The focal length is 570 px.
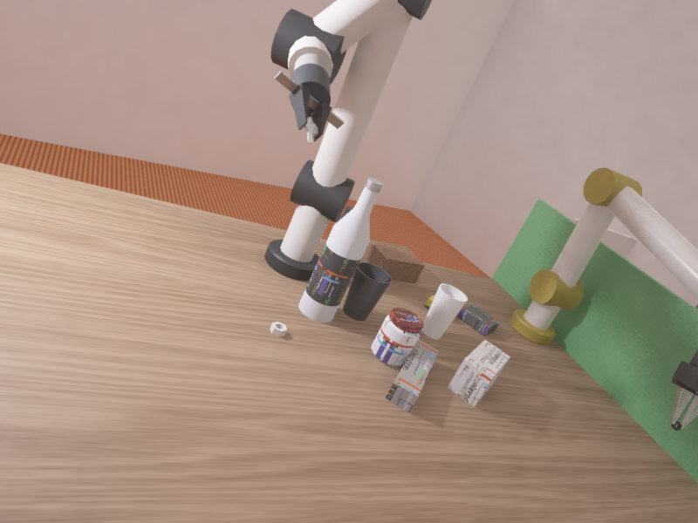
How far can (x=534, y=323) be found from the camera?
150.8cm

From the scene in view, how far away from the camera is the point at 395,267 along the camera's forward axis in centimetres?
145.8

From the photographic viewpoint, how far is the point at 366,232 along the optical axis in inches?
42.48

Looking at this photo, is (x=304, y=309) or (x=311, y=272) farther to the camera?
(x=311, y=272)

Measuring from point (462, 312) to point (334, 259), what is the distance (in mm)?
487

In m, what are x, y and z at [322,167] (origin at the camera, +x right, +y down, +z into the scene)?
(-0.055, -0.193, 1.166)

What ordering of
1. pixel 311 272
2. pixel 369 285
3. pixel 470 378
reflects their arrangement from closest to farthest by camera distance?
1. pixel 470 378
2. pixel 369 285
3. pixel 311 272

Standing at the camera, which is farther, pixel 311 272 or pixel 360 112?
pixel 311 272

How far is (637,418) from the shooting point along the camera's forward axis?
4.380 ft

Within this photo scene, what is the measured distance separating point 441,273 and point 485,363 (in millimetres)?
595

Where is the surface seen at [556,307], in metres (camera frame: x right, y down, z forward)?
(0.543, 0.120, 1.484)

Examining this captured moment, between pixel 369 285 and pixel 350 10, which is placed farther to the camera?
pixel 369 285

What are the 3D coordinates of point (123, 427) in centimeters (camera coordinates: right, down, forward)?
(-28.3, 20.8, 71.0)

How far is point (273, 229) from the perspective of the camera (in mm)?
1451

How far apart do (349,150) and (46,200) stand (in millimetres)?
605

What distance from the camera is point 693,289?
3.895 ft

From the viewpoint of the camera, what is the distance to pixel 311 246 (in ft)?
4.12

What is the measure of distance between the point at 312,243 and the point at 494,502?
0.64 metres

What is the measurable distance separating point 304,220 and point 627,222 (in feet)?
2.49

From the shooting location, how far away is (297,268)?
4.065ft

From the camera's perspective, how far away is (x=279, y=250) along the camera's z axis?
4.166 ft

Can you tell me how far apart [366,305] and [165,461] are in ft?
1.91

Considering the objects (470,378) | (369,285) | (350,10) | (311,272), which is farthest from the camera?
(311,272)
